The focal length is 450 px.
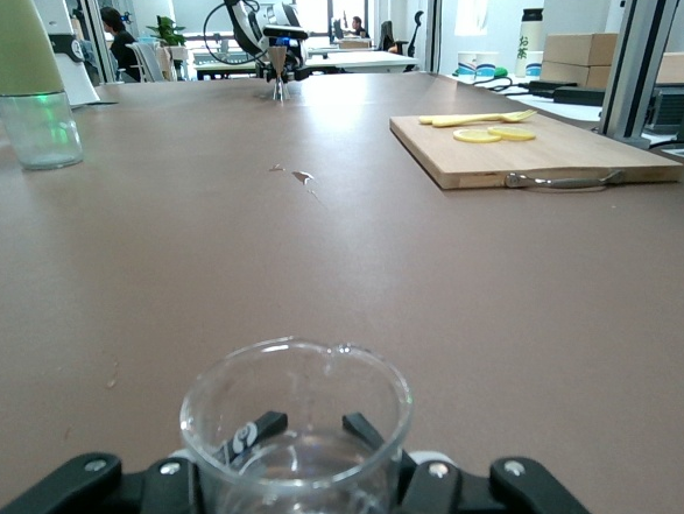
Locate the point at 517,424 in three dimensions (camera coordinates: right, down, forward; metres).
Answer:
(0.066, 0.063, 0.166)

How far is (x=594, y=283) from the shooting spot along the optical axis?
25.9 centimetres

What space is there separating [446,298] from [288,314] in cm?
8.7

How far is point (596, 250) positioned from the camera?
0.299 metres

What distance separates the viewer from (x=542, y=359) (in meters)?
0.200

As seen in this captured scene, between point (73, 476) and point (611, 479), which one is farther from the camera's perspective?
point (611, 479)

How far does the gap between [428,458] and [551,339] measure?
0.409 ft

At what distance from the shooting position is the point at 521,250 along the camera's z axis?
0.993 ft

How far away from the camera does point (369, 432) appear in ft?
0.443

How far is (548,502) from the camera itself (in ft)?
0.293

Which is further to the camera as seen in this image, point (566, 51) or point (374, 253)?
point (566, 51)

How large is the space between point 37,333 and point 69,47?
982mm

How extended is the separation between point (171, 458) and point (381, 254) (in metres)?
0.207

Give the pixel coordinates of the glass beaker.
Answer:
(296, 431)

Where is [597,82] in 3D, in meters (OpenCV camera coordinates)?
(0.589, -0.403, 1.029)

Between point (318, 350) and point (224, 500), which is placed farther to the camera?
point (318, 350)

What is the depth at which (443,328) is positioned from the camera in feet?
0.735

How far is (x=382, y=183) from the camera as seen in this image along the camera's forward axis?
0.448 metres
